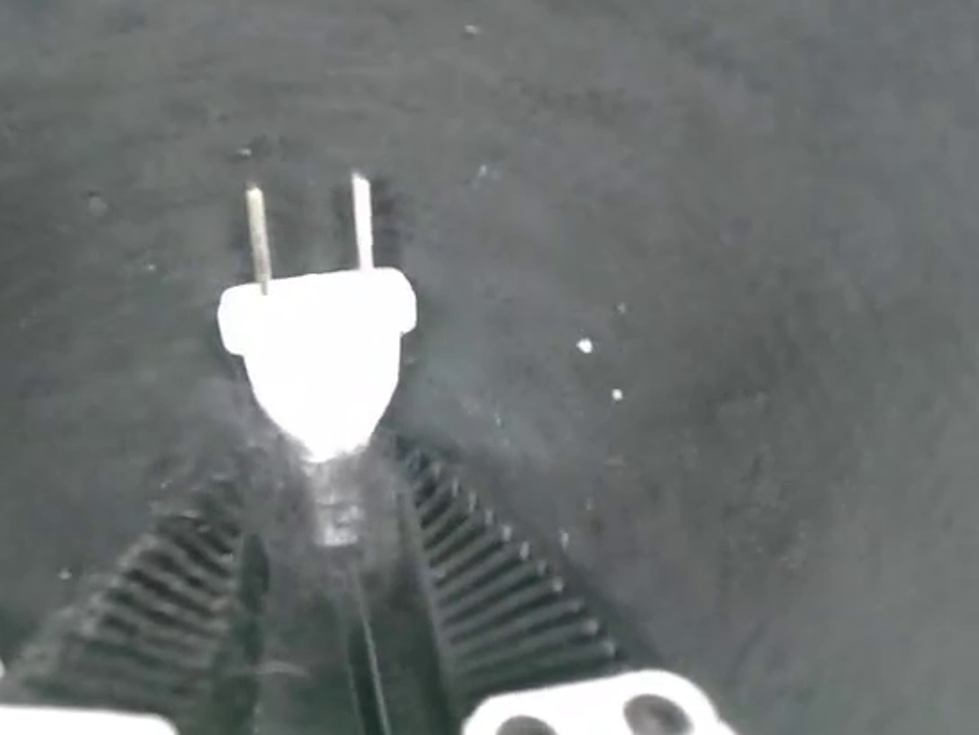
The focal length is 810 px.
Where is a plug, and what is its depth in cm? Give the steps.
Location: (317, 352)
Edge pixels: (228, 349), (404, 277)
Size in pixels = sqrt((404 - 228)**2 + (349 - 277)**2) = 190 px
Physical size ~ 2.4 cm
Distance = focal length * physical size / size in pixels = 810 * 2.4 / 190 = 10.2 cm
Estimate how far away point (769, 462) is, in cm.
12.2
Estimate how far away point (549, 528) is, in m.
0.12
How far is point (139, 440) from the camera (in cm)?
11.1
